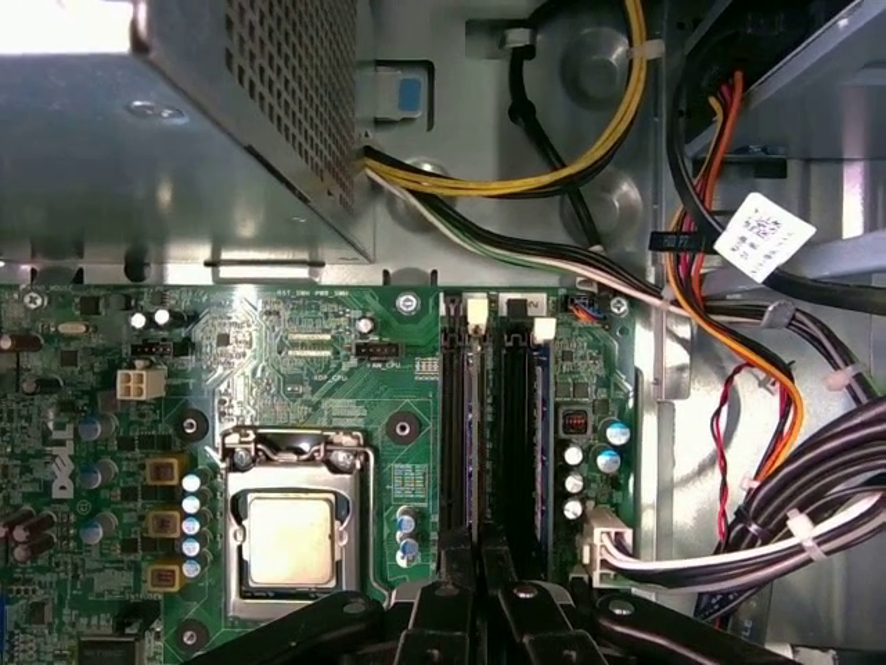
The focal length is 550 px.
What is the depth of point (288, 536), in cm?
18.5
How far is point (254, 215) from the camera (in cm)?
12.0
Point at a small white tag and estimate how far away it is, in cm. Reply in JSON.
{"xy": [762, 236], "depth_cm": 11.0}
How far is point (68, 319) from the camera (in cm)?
19.3
